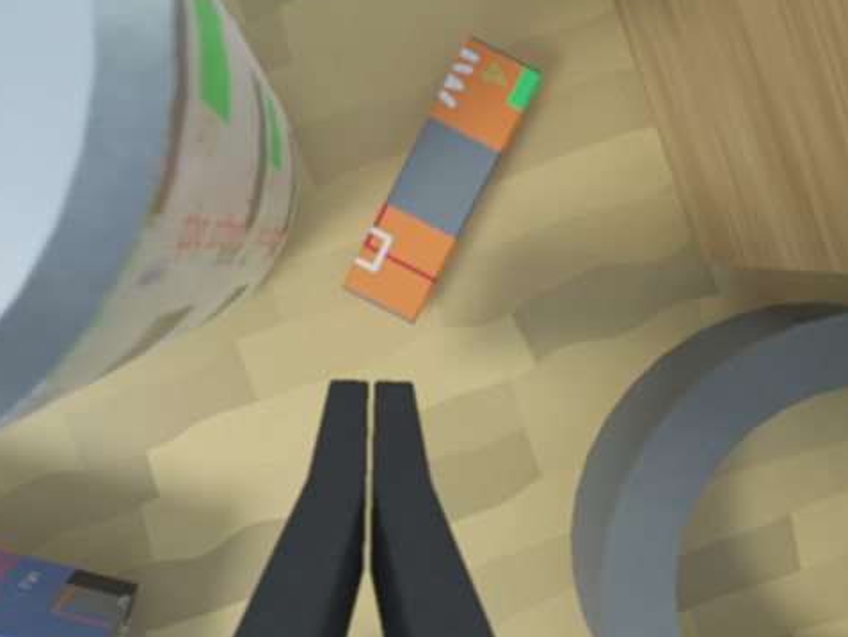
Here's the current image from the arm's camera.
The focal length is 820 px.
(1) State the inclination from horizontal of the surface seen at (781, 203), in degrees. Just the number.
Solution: 90
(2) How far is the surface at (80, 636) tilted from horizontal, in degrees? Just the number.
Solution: 90
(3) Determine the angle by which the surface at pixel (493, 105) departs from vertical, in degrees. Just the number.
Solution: 90
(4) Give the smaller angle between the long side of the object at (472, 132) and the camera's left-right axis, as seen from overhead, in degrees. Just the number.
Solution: 63
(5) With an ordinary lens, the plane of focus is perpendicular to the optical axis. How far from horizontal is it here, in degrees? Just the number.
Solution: 7
